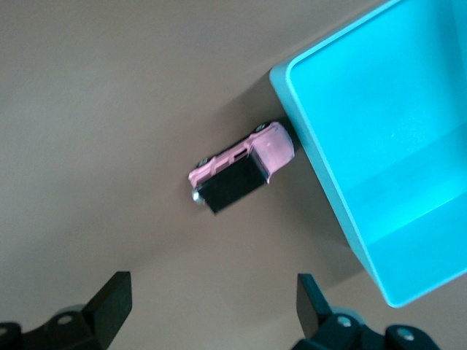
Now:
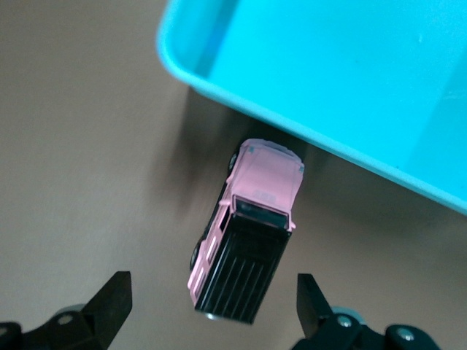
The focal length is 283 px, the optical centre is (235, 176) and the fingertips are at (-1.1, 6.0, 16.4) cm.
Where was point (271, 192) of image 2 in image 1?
[270, 157]
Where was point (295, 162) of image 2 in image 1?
[291, 151]
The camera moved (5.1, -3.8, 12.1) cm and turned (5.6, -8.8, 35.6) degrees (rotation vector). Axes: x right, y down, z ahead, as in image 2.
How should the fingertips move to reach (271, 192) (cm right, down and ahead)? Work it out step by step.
Match in image 1: (270, 157)
Lens distortion: small
Without the rotation = (270, 157) rotated by (-5.6, 8.8, -35.6) degrees = (302, 152)
Disparity in y = 152 - 192 = -40 px
Pixels from centre = 152 - 176 = -24 px
Depth = (focal length * move down - pixels from centre * move ahead) / disparity = (283 * (-3.8) - (-24) * 12.1) / (-40) = (-1075.4 - (-290.4)) / (-40) = -785 / (-40) = 19.6 cm
Right of the camera = (x - centre x) * depth / focal length = (271 - 235) * 19.6 / 283 = 2.5 cm
Down from the camera = (y - centre y) * depth / focal length = (192 - 176) * 19.6 / 283 = 1.1 cm
Offset = (right, down, depth) - fingertips = (2.5, 1.1, 19.6) - (-1.1, 6.0, 16.4) = (3.6, -4.9, 3.2) cm
Would closing now pinch that exact spot? no
